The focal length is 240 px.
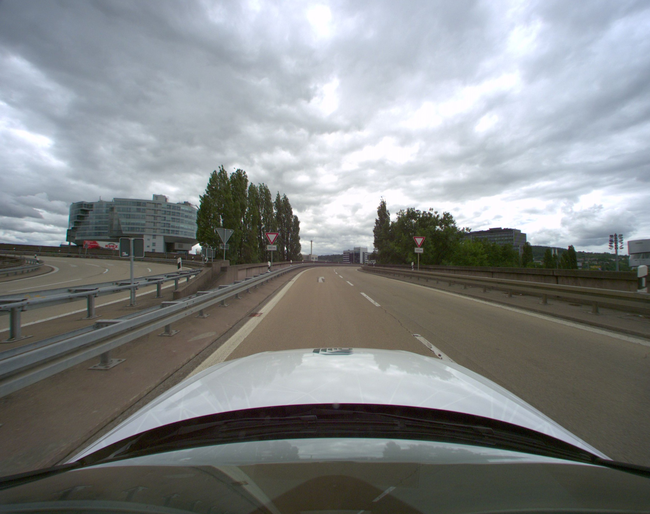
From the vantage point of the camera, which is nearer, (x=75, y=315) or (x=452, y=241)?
(x=75, y=315)

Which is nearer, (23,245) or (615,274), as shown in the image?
(615,274)

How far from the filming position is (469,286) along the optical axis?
39.3 feet

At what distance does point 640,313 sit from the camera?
5737 millimetres

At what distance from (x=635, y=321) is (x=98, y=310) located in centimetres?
1198

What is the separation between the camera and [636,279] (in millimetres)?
6012

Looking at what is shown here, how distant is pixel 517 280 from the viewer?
378 inches

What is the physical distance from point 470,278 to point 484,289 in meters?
0.70

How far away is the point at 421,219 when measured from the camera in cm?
3062

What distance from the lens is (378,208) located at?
57.4 metres

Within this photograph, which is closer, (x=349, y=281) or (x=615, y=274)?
(x=615, y=274)

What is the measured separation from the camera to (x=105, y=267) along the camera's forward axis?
30353mm

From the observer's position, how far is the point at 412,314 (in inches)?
253

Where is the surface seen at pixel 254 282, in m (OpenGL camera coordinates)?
(-2.93, -1.06, -9.56)

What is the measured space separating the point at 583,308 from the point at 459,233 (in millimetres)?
23793

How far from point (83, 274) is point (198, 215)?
15.1 meters

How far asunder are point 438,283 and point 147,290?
14008 millimetres

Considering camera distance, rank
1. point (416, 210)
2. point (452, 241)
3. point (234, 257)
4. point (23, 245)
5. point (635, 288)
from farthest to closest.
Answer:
point (23, 245), point (234, 257), point (416, 210), point (452, 241), point (635, 288)

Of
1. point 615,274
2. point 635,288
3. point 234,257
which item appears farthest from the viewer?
point 234,257

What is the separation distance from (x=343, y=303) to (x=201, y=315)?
4.17 meters

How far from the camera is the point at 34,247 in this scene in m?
56.9

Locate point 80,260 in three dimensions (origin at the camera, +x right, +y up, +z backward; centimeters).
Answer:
(-4257, -86, -4158)

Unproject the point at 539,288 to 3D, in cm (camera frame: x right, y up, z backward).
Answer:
(621, -97, -720)
